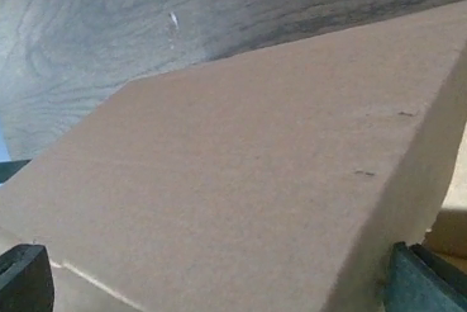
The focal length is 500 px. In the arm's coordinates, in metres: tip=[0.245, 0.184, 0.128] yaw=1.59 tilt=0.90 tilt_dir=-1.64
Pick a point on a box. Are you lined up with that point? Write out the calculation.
Box: at (220, 214)
Going straight down, the gripper lands at: (219, 272)
Offset right in the image ≈ -0.010 m
Offset up in the image ≈ 0.005 m
Image right, in the arm's axes = (cos(yaw), sin(yaw)) = (cos(1.59), sin(1.59)) = (-0.019, 1.000)
Image up, in the arm's axes = (-sin(yaw), cos(yaw)) = (-1.000, -0.019)
Move = offset right * image right + offset up * image up = -0.010 * (-0.019, 1.000) + 0.005 * (-1.000, -0.019) = (-0.005, -0.010) m
Target = tip + move = (0.245, 0.184) + (-0.005, -0.010) = (0.240, 0.174) m
Distance to move = sqrt((-0.005)^2 + (-0.010)^2) = 0.011 m
Lined up (within 0.02 m)? 0.011 < 0.02, so yes
